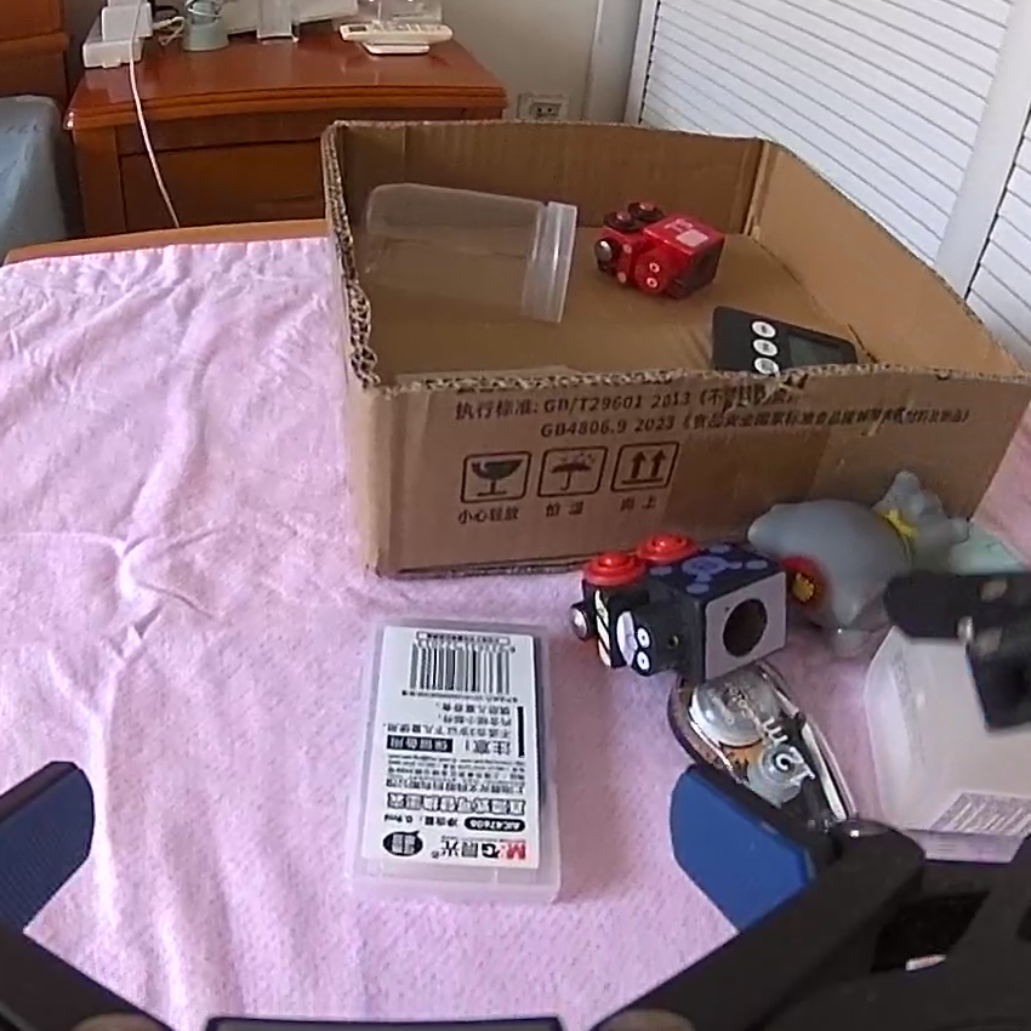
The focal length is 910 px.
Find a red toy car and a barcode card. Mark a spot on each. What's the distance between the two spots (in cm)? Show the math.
Red toy car: pixel (666, 255), depth: about 39.9 cm
Barcode card: pixel (456, 704), depth: about 25.2 cm
Offset across the image: about 21.8 cm
Depth offset = 39.9 - 25.2 = 14.7 cm
Straight-line distance = sqrt(offset across the image^2 + depth offset^2) = sqrt(21.8^2 + 14.7^2) = 26.3 cm
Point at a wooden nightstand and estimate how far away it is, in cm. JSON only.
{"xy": [234, 118], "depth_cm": 87.1}
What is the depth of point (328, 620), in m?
0.286
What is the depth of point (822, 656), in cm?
27.7
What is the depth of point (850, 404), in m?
0.263
